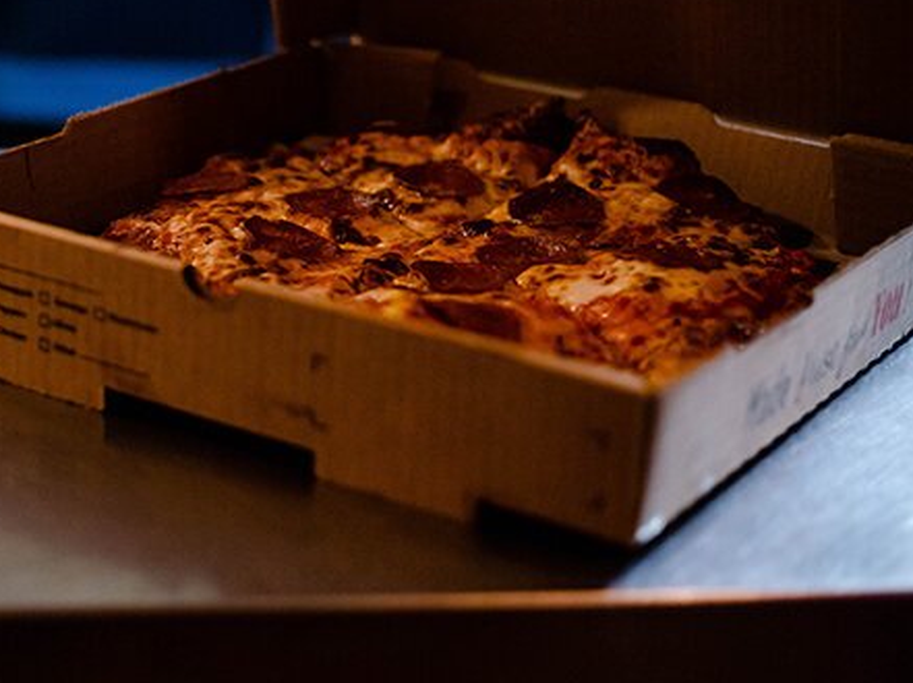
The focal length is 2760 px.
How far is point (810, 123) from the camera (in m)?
1.29
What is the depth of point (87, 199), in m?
1.27
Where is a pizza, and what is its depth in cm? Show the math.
Position in the image: (495, 239)
Edges: (116, 220), (831, 263)
Size in the image = √((831 - 116)² + (263 - 220)²) = 716 px
Actual size ≈ 32.0 cm
Depth = focal length · actual size / size in the image = 2760 · 32.0 / 716 = 123.4 cm
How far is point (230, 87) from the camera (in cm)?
134.2
